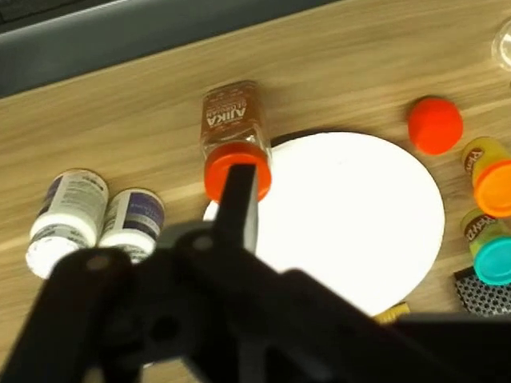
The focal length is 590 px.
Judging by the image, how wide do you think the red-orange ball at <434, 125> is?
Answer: My estimate is 4.3 cm.
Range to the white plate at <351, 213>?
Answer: 53.0 cm.
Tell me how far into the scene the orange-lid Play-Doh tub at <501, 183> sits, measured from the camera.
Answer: It's about 47.4 cm away.
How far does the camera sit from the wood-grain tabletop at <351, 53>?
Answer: Its depth is about 46.3 cm.
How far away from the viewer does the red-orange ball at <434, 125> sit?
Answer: I'd estimate 45.5 cm.
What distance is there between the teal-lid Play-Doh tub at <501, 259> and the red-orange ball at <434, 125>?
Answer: It comes to 15.0 cm.
